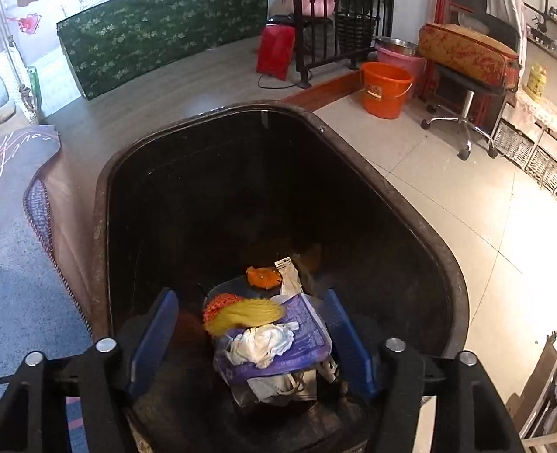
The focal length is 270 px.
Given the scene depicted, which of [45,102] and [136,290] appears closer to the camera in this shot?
[136,290]

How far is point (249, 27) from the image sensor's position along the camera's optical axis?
2051 mm

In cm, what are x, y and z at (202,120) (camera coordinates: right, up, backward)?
(-7.7, 11.0, -25.6)

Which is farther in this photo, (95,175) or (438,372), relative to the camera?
(95,175)

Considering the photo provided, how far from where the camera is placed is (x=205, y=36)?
6.057 ft

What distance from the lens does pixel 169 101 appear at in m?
1.304

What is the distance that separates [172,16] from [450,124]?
217.4cm

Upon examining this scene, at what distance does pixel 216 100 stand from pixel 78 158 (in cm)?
77.8

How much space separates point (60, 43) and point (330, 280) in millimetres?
2585

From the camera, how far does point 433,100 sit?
56.86 inches

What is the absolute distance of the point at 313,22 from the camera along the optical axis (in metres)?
1.087

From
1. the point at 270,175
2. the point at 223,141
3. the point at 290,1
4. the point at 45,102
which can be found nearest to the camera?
the point at 223,141

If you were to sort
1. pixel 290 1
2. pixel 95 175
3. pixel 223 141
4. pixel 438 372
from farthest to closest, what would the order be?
pixel 290 1
pixel 95 175
pixel 223 141
pixel 438 372

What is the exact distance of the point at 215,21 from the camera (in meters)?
1.809

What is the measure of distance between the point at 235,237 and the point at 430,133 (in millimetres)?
1373

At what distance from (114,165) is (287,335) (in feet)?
0.890

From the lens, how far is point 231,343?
30.9 centimetres

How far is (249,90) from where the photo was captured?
1305 mm

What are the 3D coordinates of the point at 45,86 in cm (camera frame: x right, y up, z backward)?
(-195.8, 122.3, -140.9)

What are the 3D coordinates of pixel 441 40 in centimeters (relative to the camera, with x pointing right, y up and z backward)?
(79.9, 86.8, -87.1)

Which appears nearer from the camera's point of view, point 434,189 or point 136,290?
point 136,290

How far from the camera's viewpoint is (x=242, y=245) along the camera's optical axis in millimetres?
410

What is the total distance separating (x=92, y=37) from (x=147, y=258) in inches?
82.69
